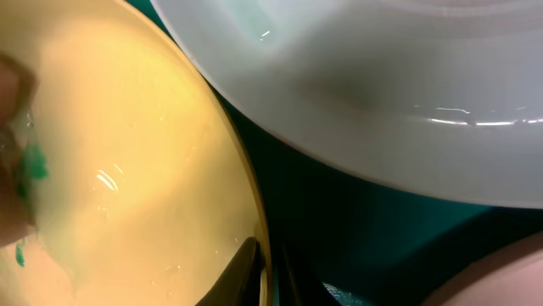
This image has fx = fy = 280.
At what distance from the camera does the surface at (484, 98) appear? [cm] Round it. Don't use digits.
eight centimetres
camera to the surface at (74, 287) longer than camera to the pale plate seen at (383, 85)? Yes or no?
yes
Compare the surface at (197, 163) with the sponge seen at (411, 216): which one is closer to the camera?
no sponge in this image
